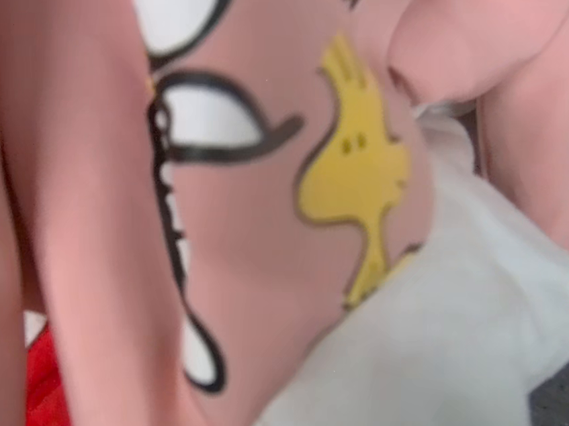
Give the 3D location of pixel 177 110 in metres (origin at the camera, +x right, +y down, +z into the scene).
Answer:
(-0.013, -0.011, 0.051)

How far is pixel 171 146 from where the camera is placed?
0.053 m

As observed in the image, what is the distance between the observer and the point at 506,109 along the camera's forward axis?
16.6 cm

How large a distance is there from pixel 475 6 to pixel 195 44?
0.341 feet

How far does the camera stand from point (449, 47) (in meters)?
0.131

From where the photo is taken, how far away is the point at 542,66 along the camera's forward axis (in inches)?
6.12

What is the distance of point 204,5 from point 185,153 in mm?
15

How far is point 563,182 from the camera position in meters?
0.174

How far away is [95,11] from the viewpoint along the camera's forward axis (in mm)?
57

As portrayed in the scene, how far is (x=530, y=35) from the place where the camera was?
14.2 centimetres

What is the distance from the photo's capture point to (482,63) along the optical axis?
0.453ft

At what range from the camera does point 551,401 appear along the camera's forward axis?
0.671 ft

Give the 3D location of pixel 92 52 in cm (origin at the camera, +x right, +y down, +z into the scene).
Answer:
(-2.5, -2.0, 5.6)

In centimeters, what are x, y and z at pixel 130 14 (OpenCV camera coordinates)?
(-2.1, -2.5, 5.8)
